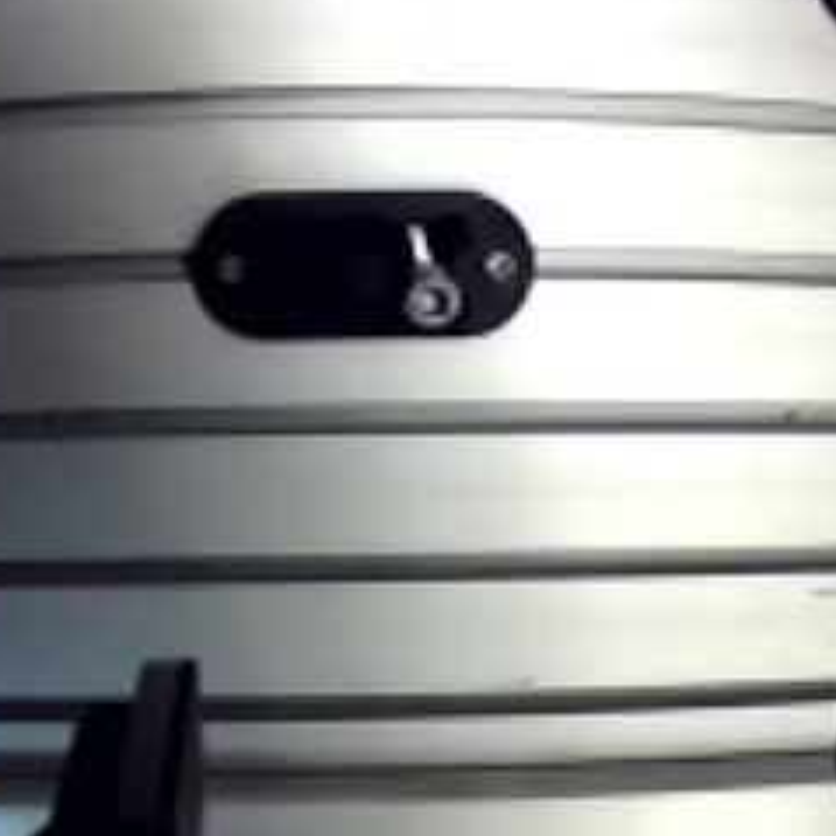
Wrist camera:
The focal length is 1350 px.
Query: Tell me how long the black oval holder is, end to end. Use inches.
Result: 4
Query: Give me the depth of the black oval holder. Use inches.
Result: 16
Query: Depth reading at the slotted table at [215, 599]? Use inches.
Result: 18
